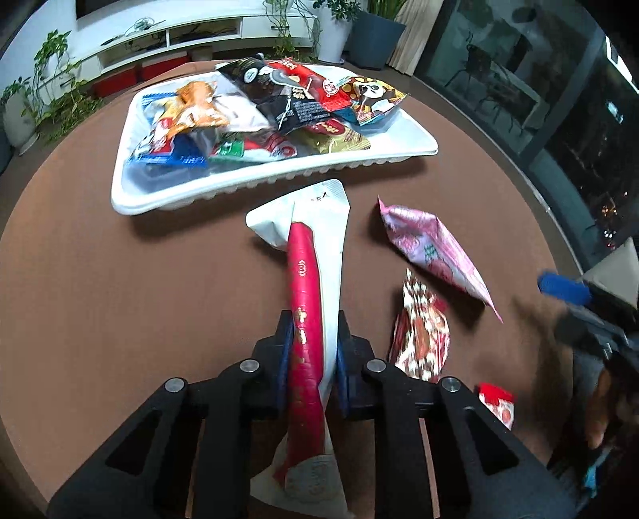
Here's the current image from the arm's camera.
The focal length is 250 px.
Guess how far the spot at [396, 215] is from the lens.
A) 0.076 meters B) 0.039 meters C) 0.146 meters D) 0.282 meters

C

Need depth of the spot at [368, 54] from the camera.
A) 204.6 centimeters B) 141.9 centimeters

B

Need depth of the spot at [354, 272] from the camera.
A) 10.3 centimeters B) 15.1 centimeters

B

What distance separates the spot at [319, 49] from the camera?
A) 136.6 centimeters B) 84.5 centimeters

A

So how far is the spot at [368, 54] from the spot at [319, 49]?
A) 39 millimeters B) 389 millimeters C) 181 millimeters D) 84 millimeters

B

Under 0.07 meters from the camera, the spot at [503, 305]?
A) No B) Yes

A

